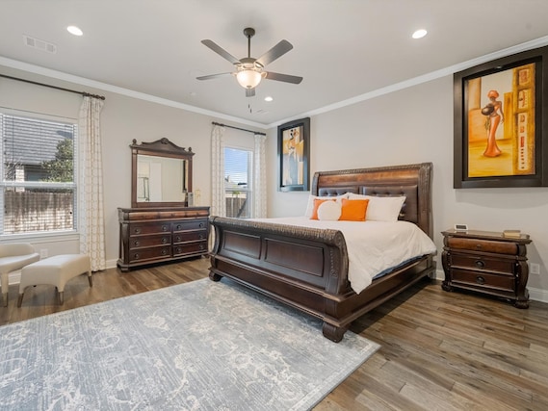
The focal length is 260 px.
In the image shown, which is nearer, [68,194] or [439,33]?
[439,33]

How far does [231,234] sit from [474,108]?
144 inches

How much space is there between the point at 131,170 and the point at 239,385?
405 centimetres

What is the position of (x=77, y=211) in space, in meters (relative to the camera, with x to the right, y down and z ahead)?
(-3.14, 0.09, 3.95)

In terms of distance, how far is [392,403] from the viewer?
1.57 m

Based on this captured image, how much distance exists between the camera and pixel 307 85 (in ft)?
13.9

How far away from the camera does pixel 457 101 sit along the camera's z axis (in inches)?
145

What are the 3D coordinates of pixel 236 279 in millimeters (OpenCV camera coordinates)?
(-495, 955, 3309)

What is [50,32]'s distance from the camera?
2748 mm

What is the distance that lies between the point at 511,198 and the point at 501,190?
0.15 m

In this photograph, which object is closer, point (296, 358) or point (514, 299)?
point (296, 358)

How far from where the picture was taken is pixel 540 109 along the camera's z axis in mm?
3131

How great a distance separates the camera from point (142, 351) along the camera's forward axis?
6.47 feet

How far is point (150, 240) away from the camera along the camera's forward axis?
4.23m

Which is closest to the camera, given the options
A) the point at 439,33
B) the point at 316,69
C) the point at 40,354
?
the point at 40,354

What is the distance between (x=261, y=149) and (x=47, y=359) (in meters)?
5.40

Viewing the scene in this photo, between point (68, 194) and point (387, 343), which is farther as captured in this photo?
point (68, 194)

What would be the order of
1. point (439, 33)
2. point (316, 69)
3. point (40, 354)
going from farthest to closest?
point (316, 69), point (439, 33), point (40, 354)

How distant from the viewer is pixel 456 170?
372 cm

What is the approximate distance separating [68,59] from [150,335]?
3.69 m

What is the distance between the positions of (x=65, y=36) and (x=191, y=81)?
161 cm

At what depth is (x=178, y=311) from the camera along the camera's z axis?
2.69 meters

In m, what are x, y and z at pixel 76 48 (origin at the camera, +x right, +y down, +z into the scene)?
(-2.46, -1.95, 3.07)
